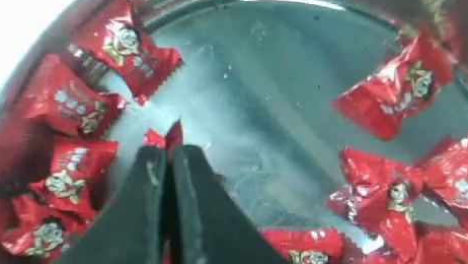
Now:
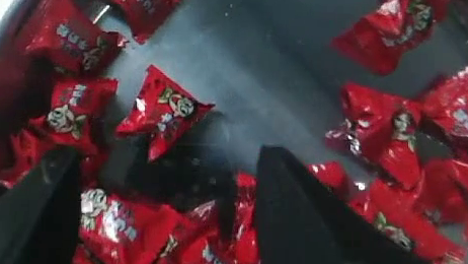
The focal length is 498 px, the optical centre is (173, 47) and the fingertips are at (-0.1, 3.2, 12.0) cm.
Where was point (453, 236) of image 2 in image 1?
out of view
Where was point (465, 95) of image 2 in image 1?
out of view
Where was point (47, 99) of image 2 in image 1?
[46, 163]
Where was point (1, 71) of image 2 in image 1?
[3, 135]
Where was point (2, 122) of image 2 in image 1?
[4, 184]
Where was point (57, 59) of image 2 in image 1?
[55, 124]
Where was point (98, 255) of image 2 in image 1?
out of view
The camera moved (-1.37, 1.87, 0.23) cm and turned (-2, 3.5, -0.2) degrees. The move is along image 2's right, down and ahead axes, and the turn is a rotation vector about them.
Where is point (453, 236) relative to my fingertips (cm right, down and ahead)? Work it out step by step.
Match in image 1: out of view, so can't triangulate
Depth ≈ 18.1 cm
Right of the camera ≈ 10.0 cm
Down from the camera ≈ 6.8 cm
Offset = (right, down, depth) − fingertips = (10.0, 6.8, 18.1) − (-0.1, 3.2, 12.0) = (10.1, 3.6, 6.1) cm
Between the fingers? no
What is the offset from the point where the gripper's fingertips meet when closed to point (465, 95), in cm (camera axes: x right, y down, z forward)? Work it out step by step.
Match in image 1: out of view, so can't triangulate
Depth ≈ 18.8 cm
Right of the camera = (x − centre x) × depth ÷ focal length = (465 − 173) × 18.8 ÷ 498 = 11.0 cm
Down from the camera = (y − centre y) × depth ÷ focal length = (95 − 47) × 18.8 ÷ 498 = 1.8 cm
Offset = (right, down, depth) − fingertips = (11.0, 1.8, 18.8) − (-0.1, 3.2, 12.0) = (11.1, -1.4, 6.8) cm
Between the fingers? no
